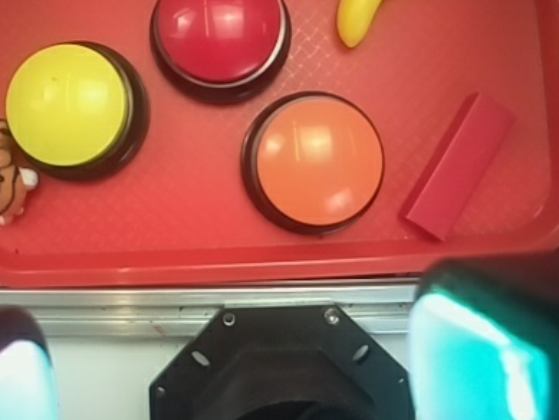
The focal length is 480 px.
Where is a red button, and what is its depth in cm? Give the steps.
Pixel: (222, 26)
Opposite edges: (153, 25), (288, 25)
Size in the image = 288 - 153 = 135 px
Real size ≈ 8.2 cm
Depth = focal length * real size / size in the image = 480 * 8.2 / 135 = 29.2 cm
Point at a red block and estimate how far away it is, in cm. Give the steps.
Pixel: (457, 166)
Opposite edges: (423, 229), (497, 106)
Size in the image = sqrt((497 - 423)^2 + (229 - 106)^2) = 144 px
Real size ≈ 9.1 cm
Depth = focal length * real size / size in the image = 480 * 9.1 / 144 = 30.3 cm
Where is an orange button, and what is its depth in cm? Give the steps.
Pixel: (315, 157)
Opposite edges: (245, 183), (380, 142)
Size in the image = sqrt((380 - 245)^2 + (183 - 142)^2) = 141 px
Real size ≈ 8.3 cm
Depth = focal length * real size / size in the image = 480 * 8.3 / 141 = 28.3 cm
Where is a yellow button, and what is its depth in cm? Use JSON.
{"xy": [68, 105], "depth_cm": 27.6}
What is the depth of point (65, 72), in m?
0.28
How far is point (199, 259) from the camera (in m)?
0.29
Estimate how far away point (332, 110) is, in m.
0.28
